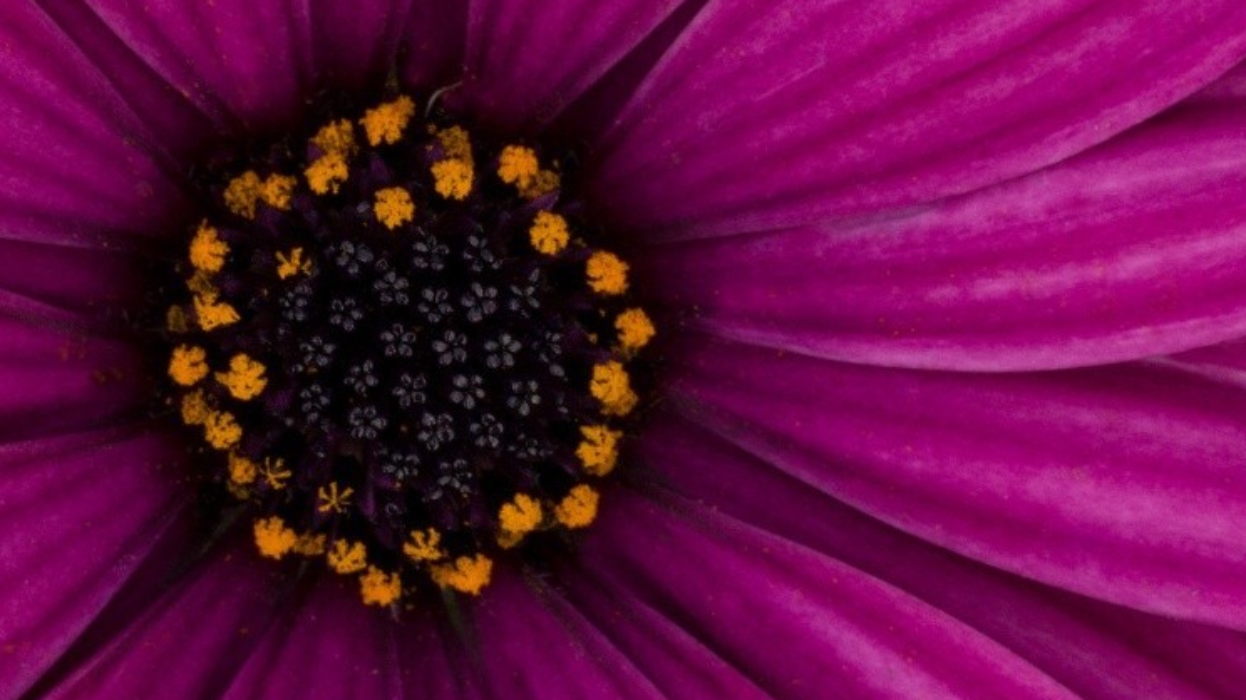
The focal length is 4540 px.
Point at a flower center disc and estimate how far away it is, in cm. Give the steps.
Position in the image: (404, 349)
Endpoints: (275, 149), (520, 543)
Size in pixels = sqrt((520 - 275)^2 + (543 - 149)^2) = 464 px
Physical size: about 1.3 cm
Distance from the camera = focal length * physical size / size in pixels = 4540 * 1.3 / 464 = 12.7 cm
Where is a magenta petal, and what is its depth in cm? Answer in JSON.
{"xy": [1188, 474], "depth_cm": 11.3}
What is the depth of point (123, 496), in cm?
12.1
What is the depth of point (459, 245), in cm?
12.5
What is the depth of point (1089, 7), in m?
0.11
